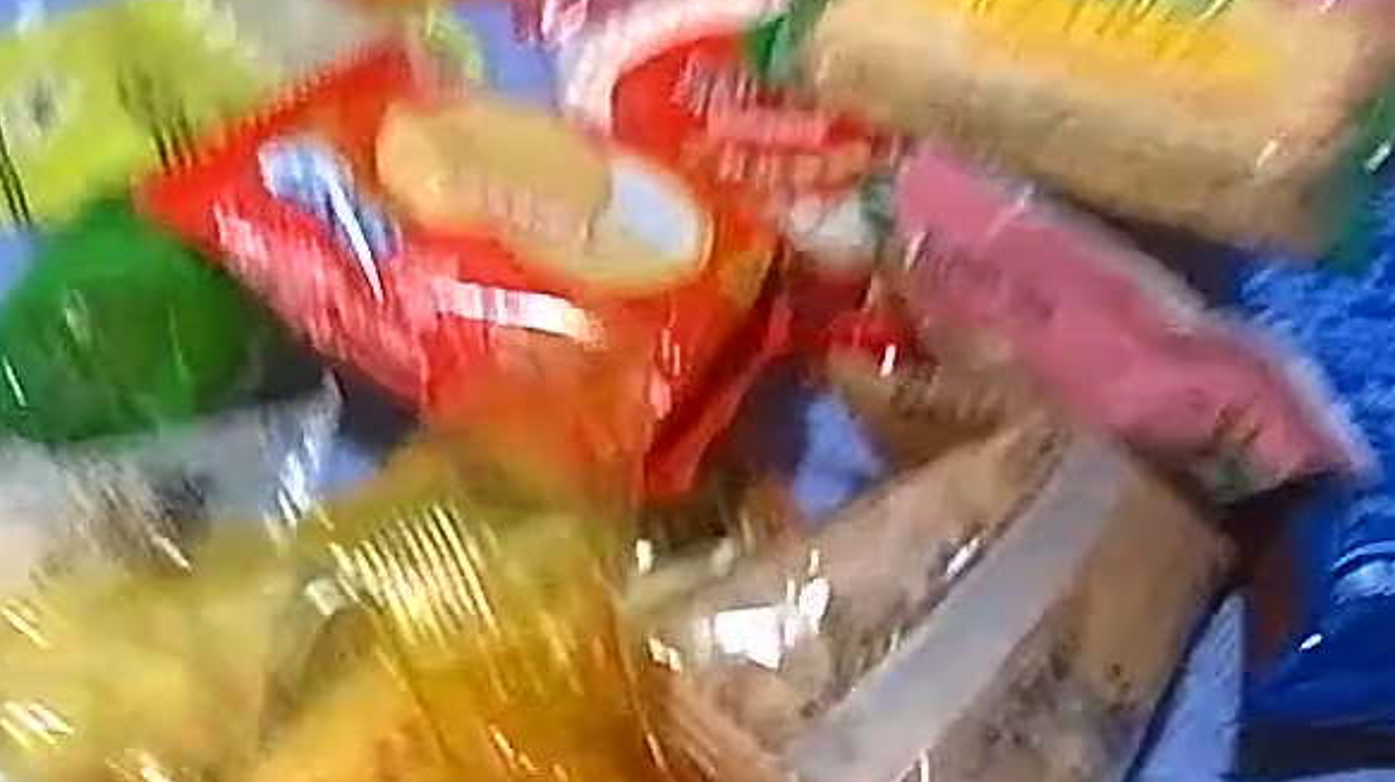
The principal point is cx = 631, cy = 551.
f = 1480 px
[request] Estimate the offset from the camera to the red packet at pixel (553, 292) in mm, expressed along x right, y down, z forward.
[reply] (-8, -28, 176)
